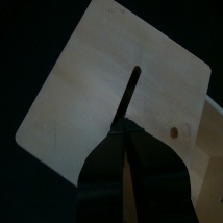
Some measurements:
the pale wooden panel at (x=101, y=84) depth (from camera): 15.8cm
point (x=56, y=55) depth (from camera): 28.7cm
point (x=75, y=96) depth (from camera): 15.3cm
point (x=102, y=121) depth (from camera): 15.1cm
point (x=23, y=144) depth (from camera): 14.1cm
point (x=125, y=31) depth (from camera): 17.1cm
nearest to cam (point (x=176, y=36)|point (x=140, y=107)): Point (x=140, y=107)
